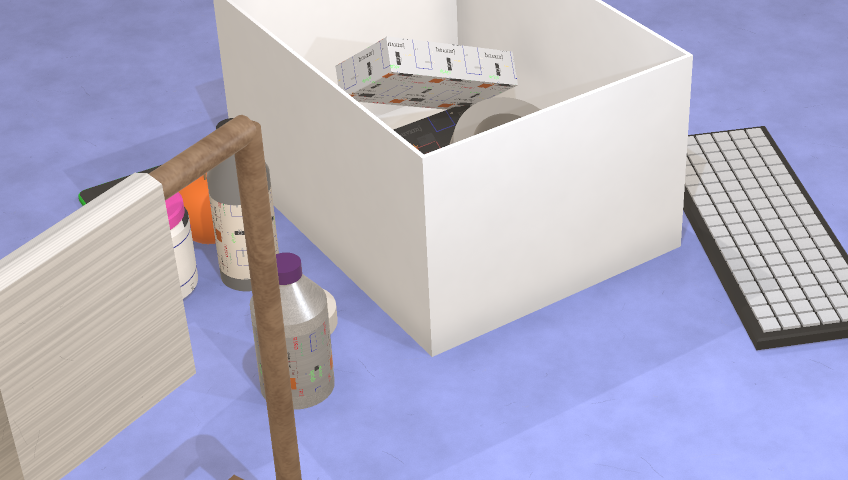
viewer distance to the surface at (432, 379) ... 1.5 m
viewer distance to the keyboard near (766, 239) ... 1.6 m
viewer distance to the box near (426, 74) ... 1.6 m
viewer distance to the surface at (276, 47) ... 1.6 m
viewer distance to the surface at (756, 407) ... 1.4 m
